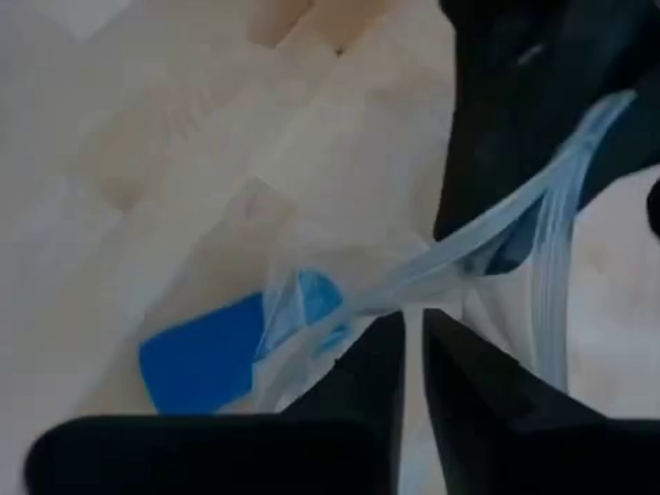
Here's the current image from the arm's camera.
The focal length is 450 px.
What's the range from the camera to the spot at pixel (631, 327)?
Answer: 381 millimetres
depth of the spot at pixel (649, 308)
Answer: 396 millimetres
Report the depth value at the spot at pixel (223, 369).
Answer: 243 millimetres
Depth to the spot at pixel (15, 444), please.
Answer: 222 millimetres
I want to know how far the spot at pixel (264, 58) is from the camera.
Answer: 325 millimetres
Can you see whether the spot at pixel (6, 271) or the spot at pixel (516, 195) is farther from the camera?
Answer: the spot at pixel (6, 271)
